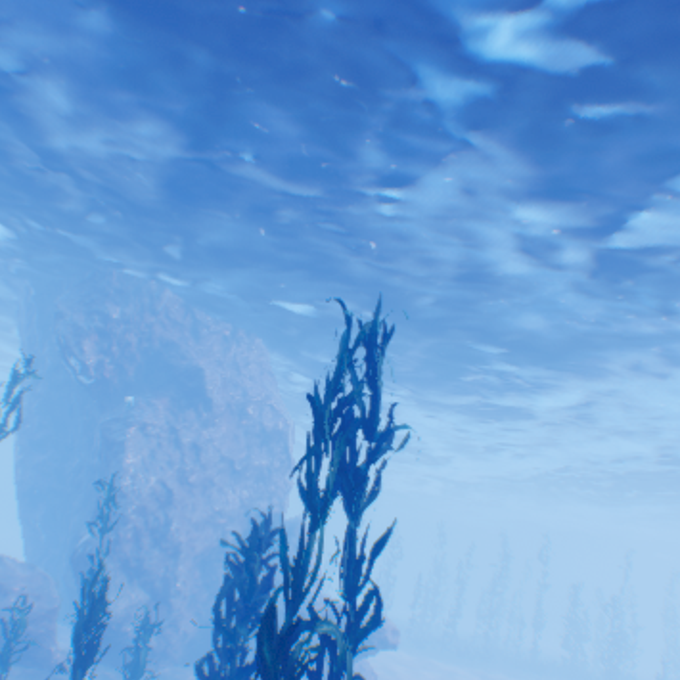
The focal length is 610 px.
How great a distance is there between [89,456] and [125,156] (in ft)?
41.2

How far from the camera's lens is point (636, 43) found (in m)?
9.46

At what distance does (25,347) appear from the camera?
25498 mm

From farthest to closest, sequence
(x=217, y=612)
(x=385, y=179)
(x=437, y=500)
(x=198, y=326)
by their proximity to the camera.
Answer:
(x=437, y=500)
(x=198, y=326)
(x=385, y=179)
(x=217, y=612)

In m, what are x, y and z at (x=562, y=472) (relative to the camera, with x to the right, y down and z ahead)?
(14.99, 9.09, 41.01)

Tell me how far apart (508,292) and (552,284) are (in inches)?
51.2

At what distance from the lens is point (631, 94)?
1035 cm

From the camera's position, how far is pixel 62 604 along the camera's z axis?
23151 millimetres

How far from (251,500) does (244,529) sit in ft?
3.83

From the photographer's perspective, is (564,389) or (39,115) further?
(564,389)

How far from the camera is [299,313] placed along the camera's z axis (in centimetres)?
2230

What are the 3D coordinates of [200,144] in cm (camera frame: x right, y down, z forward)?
(-307, -419, 1382)

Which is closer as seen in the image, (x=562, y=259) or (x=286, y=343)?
(x=562, y=259)

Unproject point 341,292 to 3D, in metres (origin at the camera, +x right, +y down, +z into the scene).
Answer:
(0.05, -1.43, 19.83)

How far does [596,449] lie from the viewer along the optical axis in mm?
33082

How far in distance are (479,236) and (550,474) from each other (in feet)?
105

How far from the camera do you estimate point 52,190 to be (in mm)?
17104

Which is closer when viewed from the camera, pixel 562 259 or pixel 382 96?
pixel 382 96

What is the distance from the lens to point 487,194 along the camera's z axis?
44.5ft

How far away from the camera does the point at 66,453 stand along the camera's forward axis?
942 inches

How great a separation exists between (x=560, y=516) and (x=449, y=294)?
176 ft

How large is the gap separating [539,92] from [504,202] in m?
3.23

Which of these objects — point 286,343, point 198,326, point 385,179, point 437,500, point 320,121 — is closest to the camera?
point 320,121
